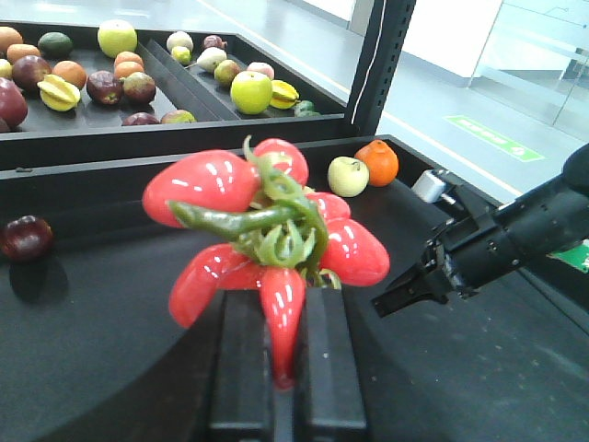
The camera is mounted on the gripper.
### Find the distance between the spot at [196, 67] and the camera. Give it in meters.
1.419 m

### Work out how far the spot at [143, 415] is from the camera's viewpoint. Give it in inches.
2.7 in

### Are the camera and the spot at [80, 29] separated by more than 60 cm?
Yes

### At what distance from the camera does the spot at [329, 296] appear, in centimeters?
10.8 cm

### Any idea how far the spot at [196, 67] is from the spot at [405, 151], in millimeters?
744 mm

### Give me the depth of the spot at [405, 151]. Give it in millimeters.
1014 mm

